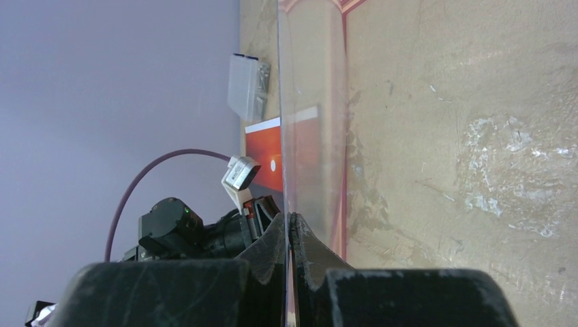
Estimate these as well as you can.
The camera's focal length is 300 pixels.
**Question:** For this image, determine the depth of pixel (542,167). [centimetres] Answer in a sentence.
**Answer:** The range from the camera to pixel (542,167) is 19.3 centimetres.

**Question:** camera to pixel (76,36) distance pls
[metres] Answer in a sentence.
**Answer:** Measured from the camera, pixel (76,36) is 0.709 metres away.

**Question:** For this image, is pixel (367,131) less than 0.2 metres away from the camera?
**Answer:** nope

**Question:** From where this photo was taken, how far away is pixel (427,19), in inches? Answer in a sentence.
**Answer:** In this image, the depth of pixel (427,19) is roughly 10.7 inches.

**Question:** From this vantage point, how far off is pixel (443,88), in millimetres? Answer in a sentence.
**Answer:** The z-distance from the camera to pixel (443,88) is 259 millimetres.

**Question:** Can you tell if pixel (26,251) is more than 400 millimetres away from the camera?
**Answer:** yep

